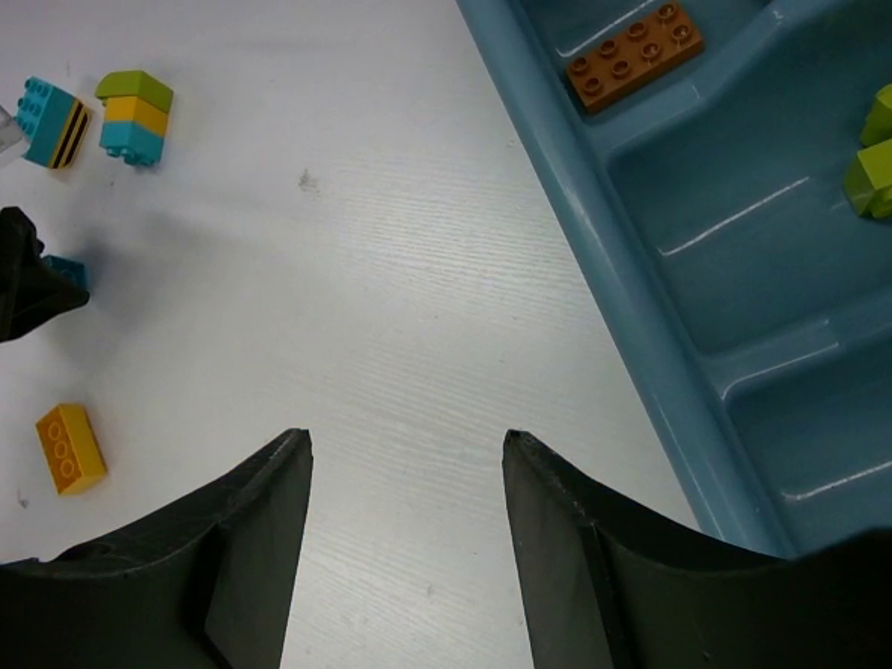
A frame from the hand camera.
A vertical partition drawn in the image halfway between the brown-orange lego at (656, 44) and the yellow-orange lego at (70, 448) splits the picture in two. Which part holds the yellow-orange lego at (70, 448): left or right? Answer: left
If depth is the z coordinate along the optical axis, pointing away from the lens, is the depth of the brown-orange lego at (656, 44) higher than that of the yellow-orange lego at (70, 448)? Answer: no
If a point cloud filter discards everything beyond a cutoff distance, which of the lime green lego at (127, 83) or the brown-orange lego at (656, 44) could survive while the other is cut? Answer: the brown-orange lego
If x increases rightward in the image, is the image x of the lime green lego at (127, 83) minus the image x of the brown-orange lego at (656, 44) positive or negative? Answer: negative
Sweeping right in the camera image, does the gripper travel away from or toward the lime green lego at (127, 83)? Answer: away from
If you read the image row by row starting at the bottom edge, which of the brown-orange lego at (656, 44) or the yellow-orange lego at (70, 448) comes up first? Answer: the yellow-orange lego
